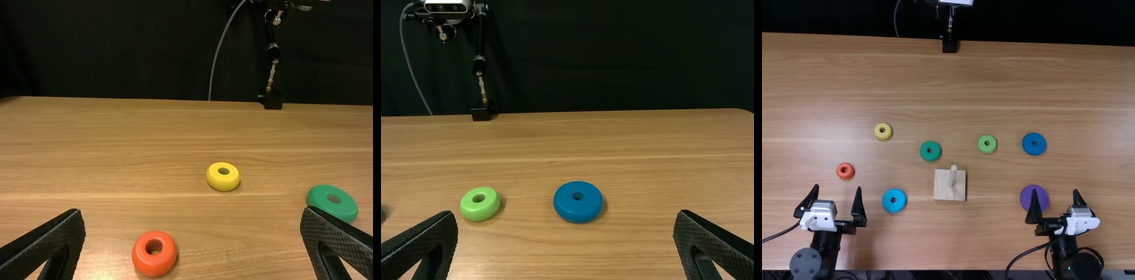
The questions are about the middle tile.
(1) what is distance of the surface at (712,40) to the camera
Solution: 0.628 meters.
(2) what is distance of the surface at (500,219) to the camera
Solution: 0.305 meters.
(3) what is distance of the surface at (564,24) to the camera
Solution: 0.630 meters.
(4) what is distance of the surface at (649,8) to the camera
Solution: 0.601 meters.
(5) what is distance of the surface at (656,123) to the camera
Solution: 0.548 meters.
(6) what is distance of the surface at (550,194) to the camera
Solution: 0.345 meters.
